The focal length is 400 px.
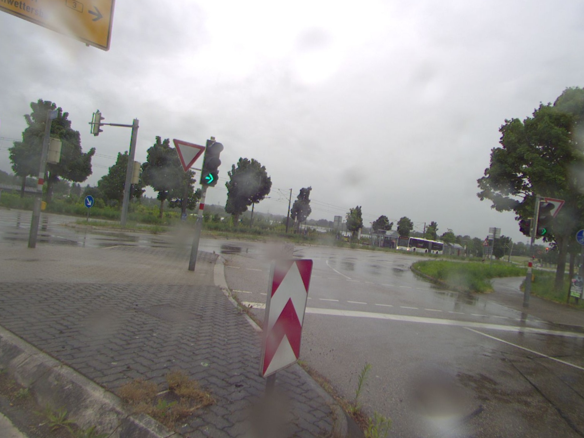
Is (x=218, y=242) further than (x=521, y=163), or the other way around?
(x=218, y=242)

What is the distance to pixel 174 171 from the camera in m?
43.9

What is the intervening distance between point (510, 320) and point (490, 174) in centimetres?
1322

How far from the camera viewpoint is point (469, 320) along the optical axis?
30.2 feet

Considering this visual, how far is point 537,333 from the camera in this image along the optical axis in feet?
28.9

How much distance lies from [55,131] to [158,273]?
35840 mm

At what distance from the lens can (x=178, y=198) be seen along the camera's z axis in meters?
62.2

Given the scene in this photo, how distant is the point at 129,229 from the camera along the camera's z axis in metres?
20.7

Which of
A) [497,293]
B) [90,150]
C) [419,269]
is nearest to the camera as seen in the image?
[497,293]

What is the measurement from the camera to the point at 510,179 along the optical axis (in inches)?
747

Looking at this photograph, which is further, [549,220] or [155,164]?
[155,164]

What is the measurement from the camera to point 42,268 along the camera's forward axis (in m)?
7.91

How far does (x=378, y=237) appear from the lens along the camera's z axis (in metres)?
77.2

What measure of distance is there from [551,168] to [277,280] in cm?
1307

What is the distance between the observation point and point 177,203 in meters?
61.9

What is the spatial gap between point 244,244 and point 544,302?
15.3 metres

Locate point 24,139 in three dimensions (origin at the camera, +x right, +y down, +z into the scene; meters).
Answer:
(-23.88, -6.87, 37.08)

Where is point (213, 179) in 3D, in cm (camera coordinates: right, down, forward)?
(-198, -98, 1029)

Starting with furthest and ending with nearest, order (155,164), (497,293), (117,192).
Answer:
(117,192)
(155,164)
(497,293)

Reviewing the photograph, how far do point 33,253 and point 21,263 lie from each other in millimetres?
1809

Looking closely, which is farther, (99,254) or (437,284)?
(437,284)

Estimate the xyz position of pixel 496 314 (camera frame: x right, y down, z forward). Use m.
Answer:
(5.71, 2.55, 10.82)

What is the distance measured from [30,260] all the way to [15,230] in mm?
7356
